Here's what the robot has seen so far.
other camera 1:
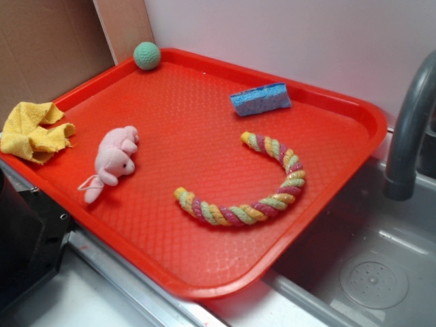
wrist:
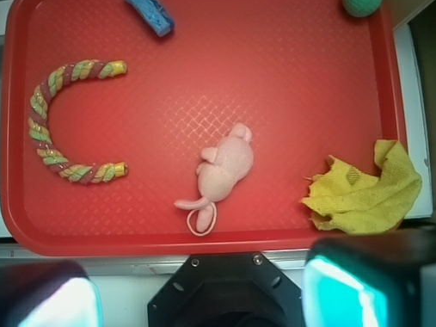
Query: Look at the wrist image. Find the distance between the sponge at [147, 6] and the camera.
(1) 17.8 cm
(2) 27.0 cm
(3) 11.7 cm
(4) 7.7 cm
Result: (2) 27.0 cm
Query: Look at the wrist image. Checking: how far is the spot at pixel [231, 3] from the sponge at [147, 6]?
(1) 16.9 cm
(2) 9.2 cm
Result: (2) 9.2 cm
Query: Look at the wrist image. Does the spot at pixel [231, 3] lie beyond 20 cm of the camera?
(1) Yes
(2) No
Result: (1) Yes
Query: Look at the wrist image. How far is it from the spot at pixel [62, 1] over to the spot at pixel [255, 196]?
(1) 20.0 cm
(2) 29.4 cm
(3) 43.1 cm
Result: (2) 29.4 cm
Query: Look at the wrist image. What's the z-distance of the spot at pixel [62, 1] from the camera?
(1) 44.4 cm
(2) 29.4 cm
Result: (2) 29.4 cm
